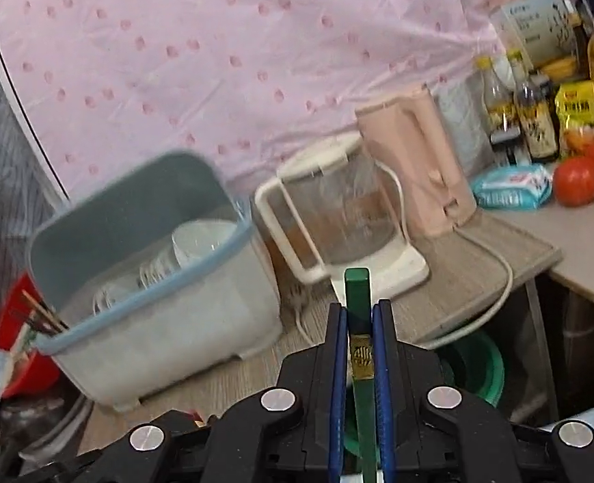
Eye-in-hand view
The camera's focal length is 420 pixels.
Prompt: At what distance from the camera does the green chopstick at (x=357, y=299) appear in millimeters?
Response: 120 mm

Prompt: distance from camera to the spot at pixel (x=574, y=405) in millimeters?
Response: 688 mm

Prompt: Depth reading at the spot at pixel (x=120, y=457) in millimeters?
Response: 63 mm

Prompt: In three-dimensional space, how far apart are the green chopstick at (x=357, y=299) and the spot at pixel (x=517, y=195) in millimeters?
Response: 657 mm

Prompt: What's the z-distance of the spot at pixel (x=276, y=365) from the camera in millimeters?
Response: 577 mm

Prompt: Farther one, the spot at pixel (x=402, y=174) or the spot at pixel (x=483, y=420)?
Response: the spot at pixel (x=402, y=174)

